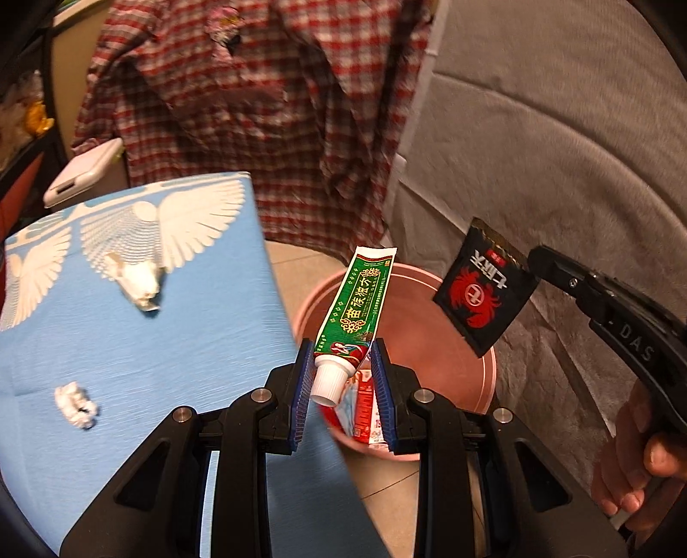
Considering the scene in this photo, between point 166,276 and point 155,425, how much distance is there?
0.158m

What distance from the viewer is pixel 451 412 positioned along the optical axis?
0.068 metres

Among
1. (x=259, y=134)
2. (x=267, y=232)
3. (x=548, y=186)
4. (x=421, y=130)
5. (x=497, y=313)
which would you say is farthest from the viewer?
(x=267, y=232)

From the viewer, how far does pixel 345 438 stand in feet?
0.685

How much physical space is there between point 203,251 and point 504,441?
30.4cm

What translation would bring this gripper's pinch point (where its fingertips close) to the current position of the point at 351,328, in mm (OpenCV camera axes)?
(4, -10, 1)

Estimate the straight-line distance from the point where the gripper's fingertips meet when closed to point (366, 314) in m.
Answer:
0.022

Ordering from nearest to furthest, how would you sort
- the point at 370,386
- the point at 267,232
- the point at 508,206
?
the point at 508,206 → the point at 370,386 → the point at 267,232

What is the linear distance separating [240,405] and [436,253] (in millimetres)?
363

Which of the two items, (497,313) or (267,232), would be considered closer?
(497,313)

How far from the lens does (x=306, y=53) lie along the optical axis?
1.080 ft

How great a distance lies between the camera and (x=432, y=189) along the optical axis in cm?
35.5

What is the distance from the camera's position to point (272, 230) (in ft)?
2.323

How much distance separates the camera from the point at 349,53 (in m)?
0.295

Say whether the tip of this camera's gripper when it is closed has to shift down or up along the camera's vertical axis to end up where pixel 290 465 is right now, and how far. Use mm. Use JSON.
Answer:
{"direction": "down", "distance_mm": 93}

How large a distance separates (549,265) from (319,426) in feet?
0.612

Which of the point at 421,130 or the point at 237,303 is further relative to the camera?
the point at 421,130

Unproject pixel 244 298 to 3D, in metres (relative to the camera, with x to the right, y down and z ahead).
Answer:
(-0.092, 0.018, 0.232)

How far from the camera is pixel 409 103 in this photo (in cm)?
34.5

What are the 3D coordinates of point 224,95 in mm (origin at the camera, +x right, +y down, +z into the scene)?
(-258, -399, 424)

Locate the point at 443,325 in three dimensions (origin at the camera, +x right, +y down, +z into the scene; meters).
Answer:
(0.147, 0.067, 0.369)

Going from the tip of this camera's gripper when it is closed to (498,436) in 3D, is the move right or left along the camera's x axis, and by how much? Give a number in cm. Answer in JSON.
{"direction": "right", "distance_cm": 4.2}

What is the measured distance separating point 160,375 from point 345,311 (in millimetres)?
171

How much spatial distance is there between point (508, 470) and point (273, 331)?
199 mm

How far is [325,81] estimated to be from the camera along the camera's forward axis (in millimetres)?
354

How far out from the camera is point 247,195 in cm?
33.7

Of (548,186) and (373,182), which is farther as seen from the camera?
(373,182)
